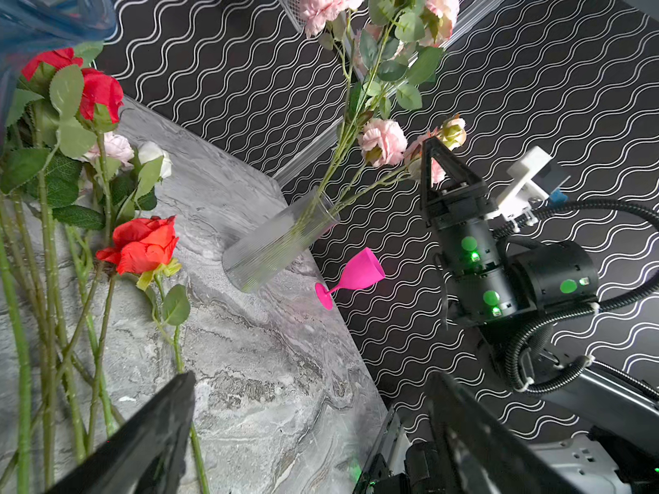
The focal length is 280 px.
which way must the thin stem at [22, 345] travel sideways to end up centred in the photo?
right
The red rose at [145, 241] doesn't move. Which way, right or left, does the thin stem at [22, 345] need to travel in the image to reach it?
right
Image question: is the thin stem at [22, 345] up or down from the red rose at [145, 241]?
down
